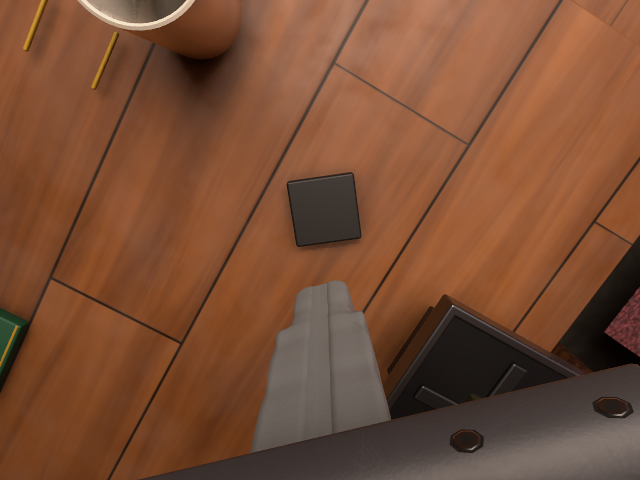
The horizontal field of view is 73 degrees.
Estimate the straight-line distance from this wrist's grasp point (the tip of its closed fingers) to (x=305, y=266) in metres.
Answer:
0.174

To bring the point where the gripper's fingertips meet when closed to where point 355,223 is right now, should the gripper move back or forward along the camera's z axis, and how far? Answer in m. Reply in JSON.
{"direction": "forward", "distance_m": 0.154}

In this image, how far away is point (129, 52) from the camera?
0.318m

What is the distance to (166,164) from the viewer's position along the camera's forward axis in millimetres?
337

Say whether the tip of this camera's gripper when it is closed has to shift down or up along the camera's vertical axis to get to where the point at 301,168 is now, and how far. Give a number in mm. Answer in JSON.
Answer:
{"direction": "up", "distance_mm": 85}

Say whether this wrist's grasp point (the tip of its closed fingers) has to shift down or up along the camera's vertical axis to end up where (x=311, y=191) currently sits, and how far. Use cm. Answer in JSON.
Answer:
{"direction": "up", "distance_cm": 6.7}

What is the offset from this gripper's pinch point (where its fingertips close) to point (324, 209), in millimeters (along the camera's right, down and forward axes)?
(0, -53, 152)

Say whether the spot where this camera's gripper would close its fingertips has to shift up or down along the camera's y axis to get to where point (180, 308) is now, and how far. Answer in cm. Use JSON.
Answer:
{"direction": "down", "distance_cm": 2.8}

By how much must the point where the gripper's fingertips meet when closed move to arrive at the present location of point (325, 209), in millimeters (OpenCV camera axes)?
(1, -53, 152)

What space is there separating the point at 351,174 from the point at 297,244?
0.225 ft

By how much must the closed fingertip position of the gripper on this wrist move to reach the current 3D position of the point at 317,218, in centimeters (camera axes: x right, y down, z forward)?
(-0.5, -4.6, 15.3)

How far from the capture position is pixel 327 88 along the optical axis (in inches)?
12.74

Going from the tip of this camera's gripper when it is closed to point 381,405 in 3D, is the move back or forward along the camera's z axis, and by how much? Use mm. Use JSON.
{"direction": "back", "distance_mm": 91}

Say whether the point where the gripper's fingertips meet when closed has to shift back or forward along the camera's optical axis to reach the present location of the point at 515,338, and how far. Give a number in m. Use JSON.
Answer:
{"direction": "forward", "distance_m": 0.091}

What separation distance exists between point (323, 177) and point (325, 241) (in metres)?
0.050

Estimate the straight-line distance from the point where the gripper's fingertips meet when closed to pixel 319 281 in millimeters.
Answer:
176

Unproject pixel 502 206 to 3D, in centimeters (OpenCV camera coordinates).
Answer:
(14.4, -2.7, 34.4)

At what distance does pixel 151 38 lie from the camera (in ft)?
0.758

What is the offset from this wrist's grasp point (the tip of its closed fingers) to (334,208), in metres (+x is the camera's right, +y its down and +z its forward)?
(0.008, -0.054, 0.151)

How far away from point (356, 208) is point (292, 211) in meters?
0.049
